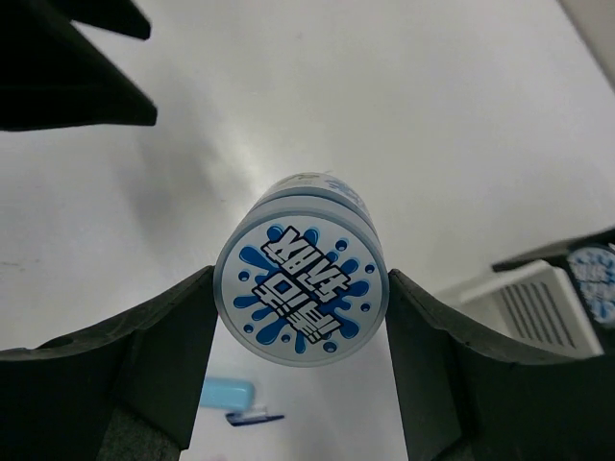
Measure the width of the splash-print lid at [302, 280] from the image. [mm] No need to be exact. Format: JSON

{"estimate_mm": 61}

